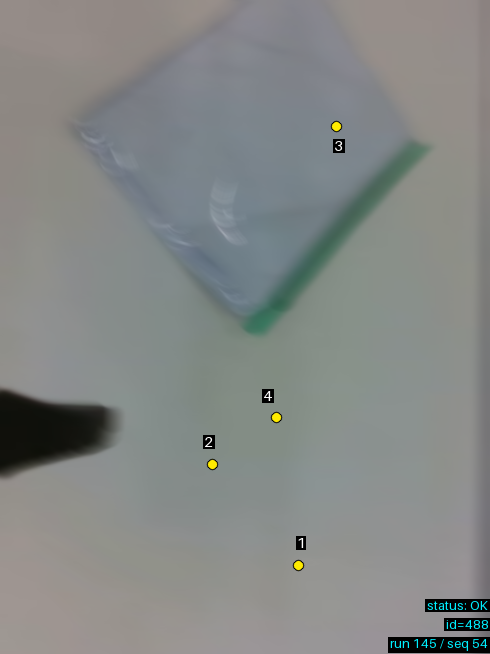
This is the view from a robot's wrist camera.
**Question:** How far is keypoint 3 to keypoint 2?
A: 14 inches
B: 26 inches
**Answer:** A

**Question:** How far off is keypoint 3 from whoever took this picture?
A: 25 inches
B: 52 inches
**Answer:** A

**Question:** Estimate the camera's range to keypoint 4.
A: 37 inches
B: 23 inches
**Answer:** B

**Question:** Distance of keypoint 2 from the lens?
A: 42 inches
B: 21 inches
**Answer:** B

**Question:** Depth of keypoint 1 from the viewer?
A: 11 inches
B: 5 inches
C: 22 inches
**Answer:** C

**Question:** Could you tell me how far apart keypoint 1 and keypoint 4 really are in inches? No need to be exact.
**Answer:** 5 inches.

